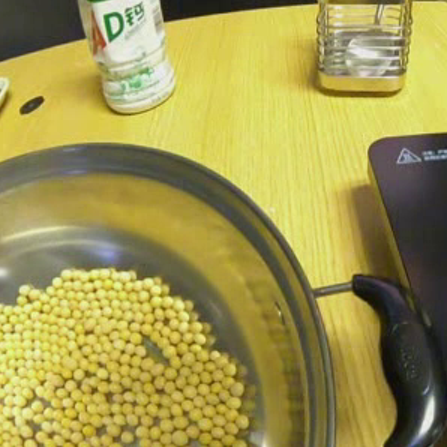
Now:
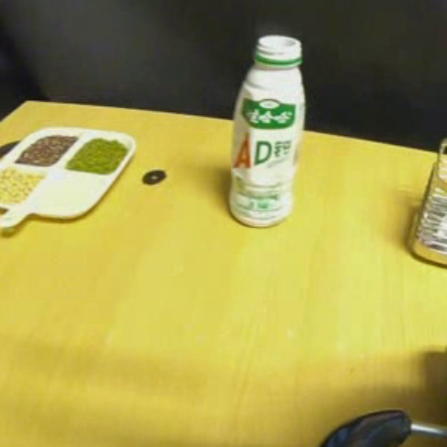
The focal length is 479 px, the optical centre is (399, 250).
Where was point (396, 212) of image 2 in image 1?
[298, 58]
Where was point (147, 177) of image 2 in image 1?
[25, 107]
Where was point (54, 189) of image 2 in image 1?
out of view
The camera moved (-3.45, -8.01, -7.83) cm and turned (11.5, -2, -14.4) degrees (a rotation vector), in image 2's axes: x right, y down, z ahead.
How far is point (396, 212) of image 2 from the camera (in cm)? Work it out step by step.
Match in image 1: (298, 58)
Lens distortion: too large to triangulate
Estimated depth ≈ 52.7 cm
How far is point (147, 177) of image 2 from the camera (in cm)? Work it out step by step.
Match in image 1: (25, 107)
Lens distortion: too large to triangulate
Estimated depth ≈ 47.3 cm
